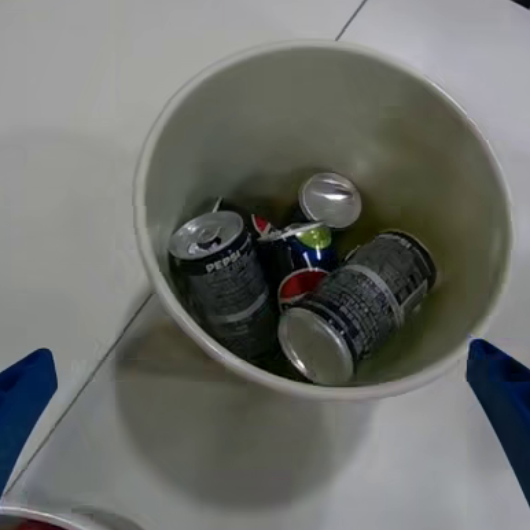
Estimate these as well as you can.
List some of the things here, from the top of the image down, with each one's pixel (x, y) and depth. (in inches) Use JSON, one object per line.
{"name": "black pepsi can", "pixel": [297, 258], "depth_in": 14.1}
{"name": "black pepsi can", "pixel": [217, 268], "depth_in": 12.6}
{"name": "black pepsi can", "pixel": [359, 308], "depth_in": 12.2}

